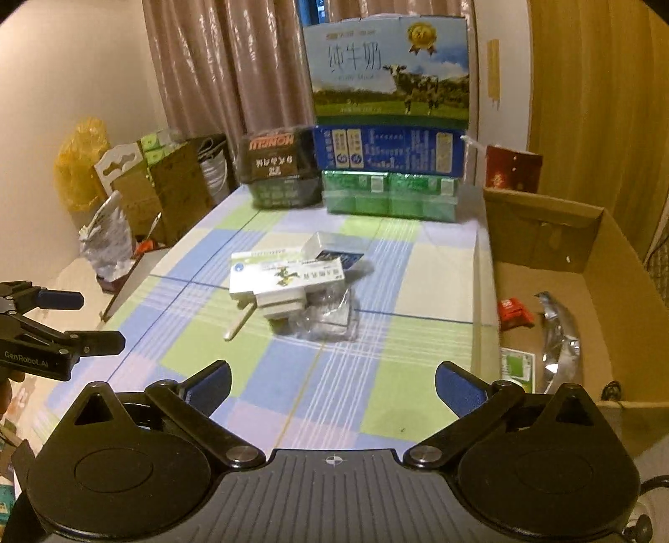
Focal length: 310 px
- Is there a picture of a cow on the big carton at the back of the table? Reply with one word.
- Yes
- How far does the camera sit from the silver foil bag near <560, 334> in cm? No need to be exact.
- Somewhere near 28 centimetres.
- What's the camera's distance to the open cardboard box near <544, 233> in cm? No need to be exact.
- Close to 40 centimetres.
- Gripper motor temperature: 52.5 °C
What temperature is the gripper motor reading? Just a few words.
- It reads 52.5 °C.
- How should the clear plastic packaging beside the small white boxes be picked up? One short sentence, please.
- Pinch it gently so the thin plastic doesn't get crushed.
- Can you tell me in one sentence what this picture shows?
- A gripper faces a table with a checked cloth holding small white boxes and stacked packages, with an open cardboard box on the right.
